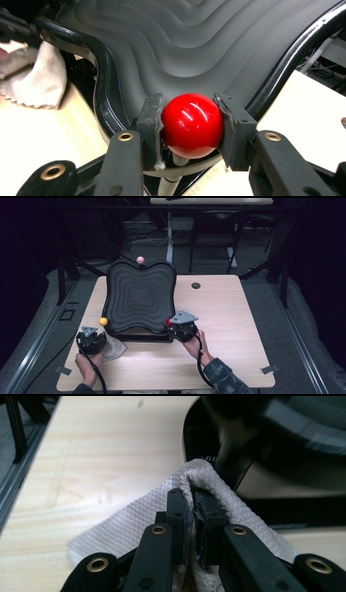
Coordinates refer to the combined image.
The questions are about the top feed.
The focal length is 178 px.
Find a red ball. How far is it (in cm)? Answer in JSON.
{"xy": [192, 124], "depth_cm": 8.3}
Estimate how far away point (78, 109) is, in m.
0.249
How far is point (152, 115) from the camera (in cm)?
8.2
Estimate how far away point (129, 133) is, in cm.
7.3
